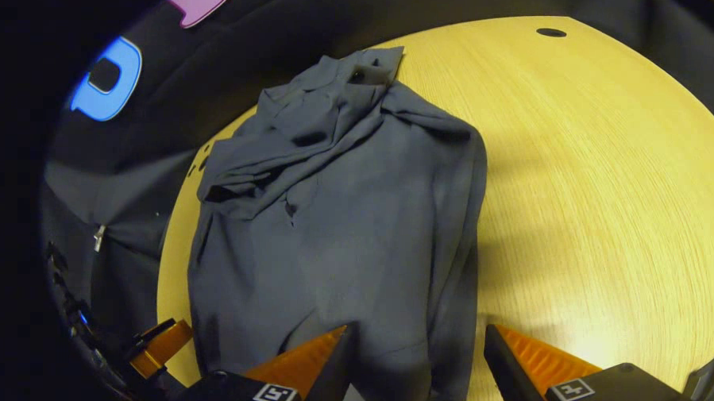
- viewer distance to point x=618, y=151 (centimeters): 12
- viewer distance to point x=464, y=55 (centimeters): 29
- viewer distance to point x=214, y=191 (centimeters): 30
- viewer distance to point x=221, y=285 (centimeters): 28
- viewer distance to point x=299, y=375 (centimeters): 8
